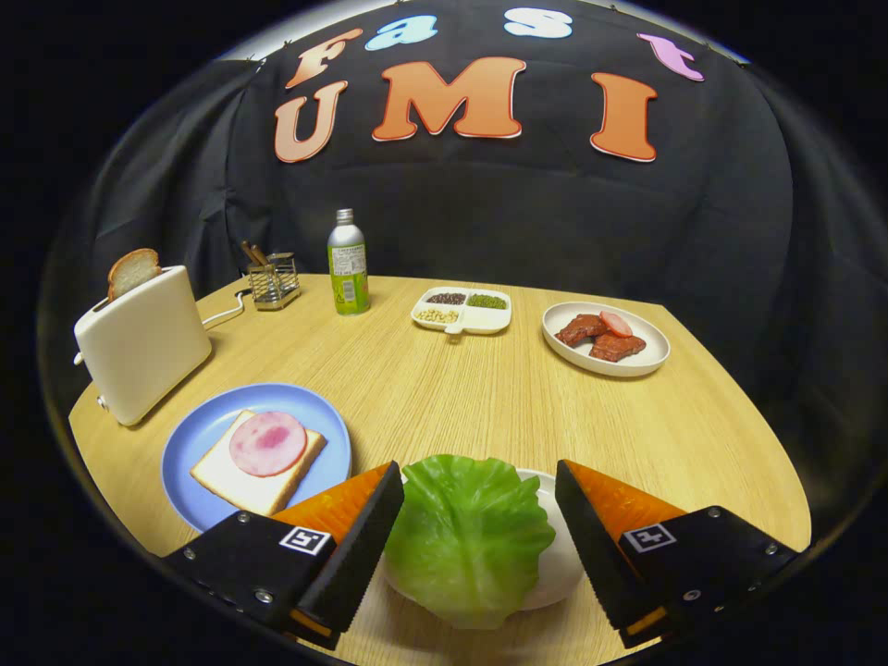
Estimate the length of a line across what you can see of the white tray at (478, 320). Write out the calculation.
Physical size: about 16.4 cm
Opposite edges: (413, 305), (511, 316)
Size in pixels = sqrt((511 - 413)^2 + (316 - 305)^2) = 99 px
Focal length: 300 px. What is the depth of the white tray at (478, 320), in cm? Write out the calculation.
Depth = focal length * physical size / size in pixels = 300 * 16.4 / 99 = 49.7 cm
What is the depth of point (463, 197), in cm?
62.7
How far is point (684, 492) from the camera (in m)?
0.20
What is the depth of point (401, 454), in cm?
24.3
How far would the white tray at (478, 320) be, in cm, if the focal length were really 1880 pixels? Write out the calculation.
Depth = focal length * physical size / size in pixels = 1880 * 16.4 / 99 = 311.4 cm
